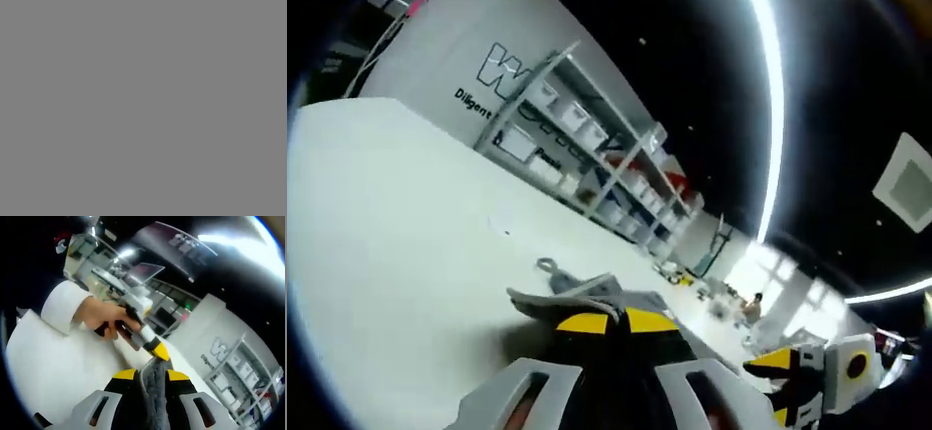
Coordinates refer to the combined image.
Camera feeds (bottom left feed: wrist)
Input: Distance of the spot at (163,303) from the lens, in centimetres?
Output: 441.7 centimetres
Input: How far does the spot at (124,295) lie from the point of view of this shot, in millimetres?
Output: 212 millimetres
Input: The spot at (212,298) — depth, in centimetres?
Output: 239.0 centimetres
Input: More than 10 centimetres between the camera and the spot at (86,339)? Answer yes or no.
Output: Yes
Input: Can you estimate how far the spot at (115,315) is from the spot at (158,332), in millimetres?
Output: 2704 millimetres
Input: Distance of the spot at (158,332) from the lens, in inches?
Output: 112.1 inches
